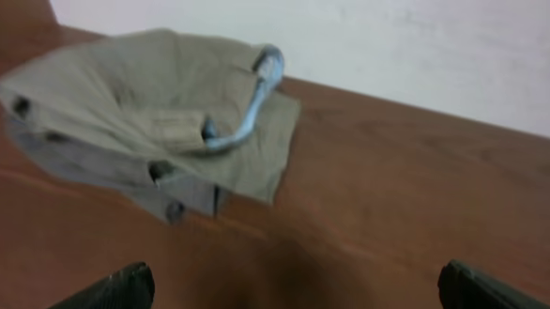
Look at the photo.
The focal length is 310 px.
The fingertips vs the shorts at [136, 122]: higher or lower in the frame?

Lower.

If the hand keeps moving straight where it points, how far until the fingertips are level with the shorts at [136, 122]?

214 mm.

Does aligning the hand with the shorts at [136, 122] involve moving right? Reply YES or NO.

NO.

